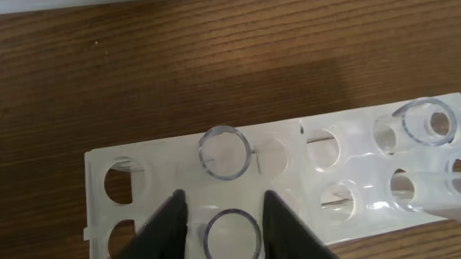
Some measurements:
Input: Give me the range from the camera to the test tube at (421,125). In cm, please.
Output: 13.5 centimeters
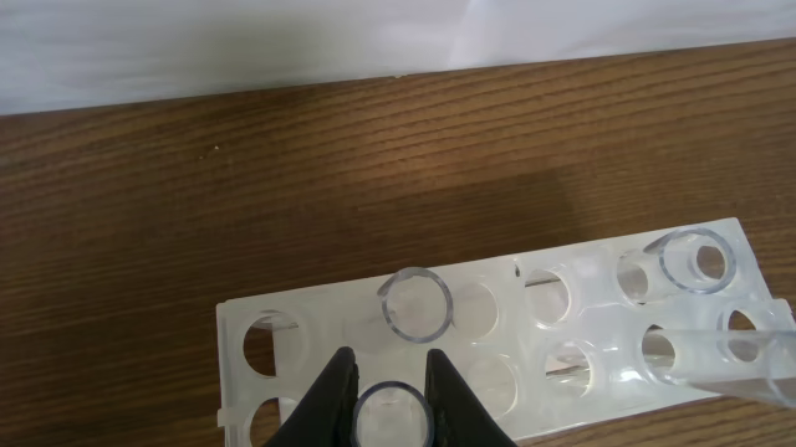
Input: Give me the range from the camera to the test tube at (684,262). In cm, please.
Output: 13.5 centimeters
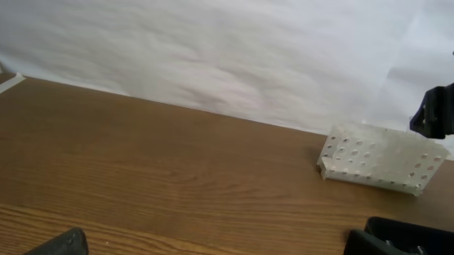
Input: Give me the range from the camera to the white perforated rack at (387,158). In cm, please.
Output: 45.0 centimeters
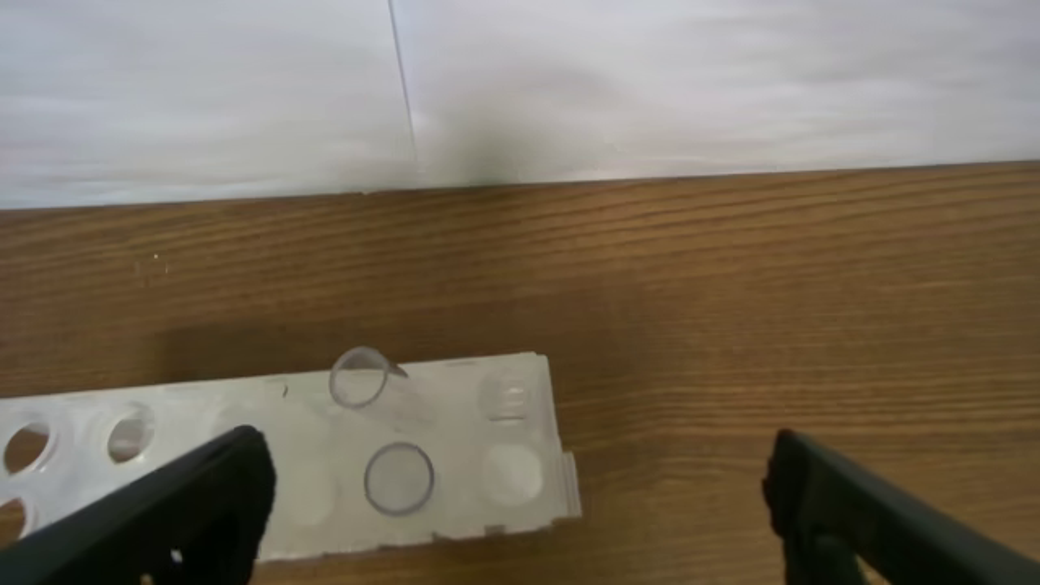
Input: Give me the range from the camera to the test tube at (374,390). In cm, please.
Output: 18.1 centimeters
